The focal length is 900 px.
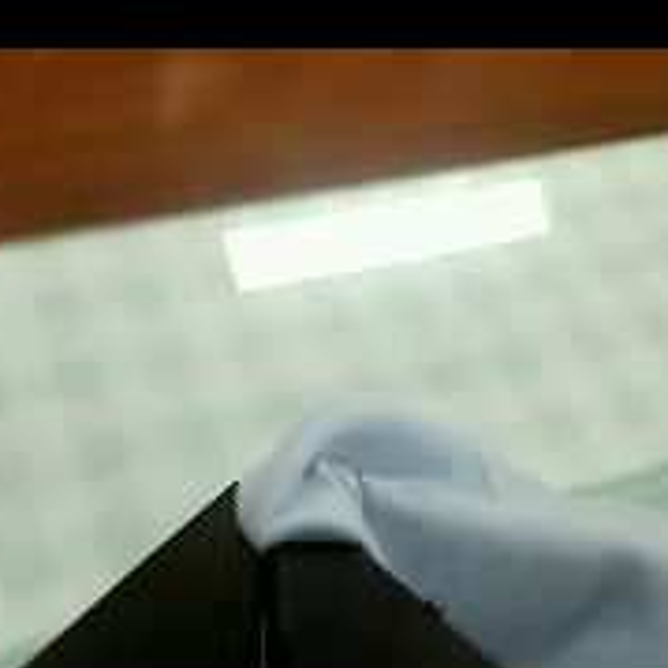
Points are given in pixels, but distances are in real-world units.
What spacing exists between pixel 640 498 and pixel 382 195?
13.78 inches

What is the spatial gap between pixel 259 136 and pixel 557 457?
1.318 ft

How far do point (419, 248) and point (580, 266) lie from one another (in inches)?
6.19

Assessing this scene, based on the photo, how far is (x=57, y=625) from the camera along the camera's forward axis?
0.599 meters

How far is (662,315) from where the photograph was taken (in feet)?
2.801

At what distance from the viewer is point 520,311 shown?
82.6 centimetres

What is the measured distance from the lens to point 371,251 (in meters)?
0.813

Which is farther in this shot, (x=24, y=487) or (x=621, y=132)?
(x=621, y=132)

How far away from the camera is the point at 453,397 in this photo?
76.3 centimetres

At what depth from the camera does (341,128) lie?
88.6 cm

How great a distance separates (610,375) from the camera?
2.649 ft

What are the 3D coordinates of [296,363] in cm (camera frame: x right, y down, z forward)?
(-3.1, 2.5, 74.9)

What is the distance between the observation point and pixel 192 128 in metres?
0.847

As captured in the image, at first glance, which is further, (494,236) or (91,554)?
(494,236)

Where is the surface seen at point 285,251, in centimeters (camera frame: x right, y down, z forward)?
(-4.3, -7.2, 79.4)

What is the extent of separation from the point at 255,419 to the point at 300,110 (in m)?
0.338

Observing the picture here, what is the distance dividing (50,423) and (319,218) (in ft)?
0.999

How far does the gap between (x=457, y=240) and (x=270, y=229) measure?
175 mm

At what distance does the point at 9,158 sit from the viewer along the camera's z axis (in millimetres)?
785

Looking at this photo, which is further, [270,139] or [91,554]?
[270,139]

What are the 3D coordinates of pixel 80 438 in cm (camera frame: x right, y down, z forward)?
(-19.5, 8.0, 67.5)
